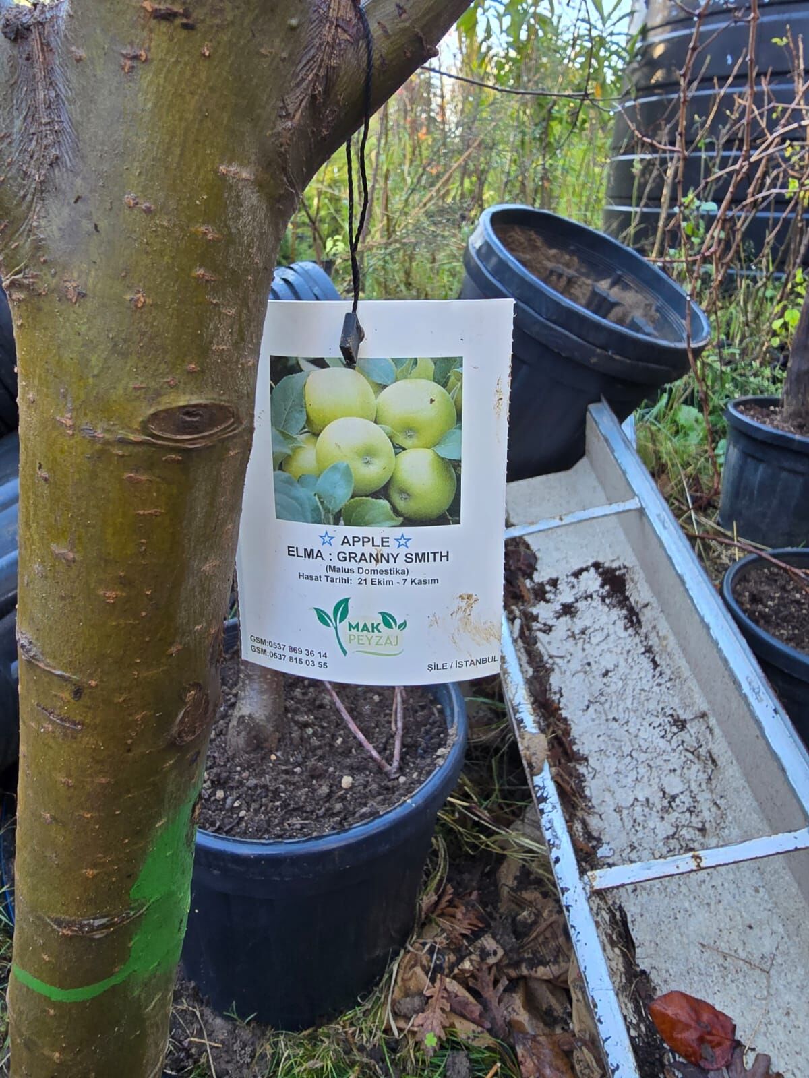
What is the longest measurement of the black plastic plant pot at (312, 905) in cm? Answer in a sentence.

End to end, the black plastic plant pot at (312, 905) spans about 35.6 cm.

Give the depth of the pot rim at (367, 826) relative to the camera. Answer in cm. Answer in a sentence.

Seen from the camera, the pot rim at (367, 826) lies at a depth of 99.1 cm.

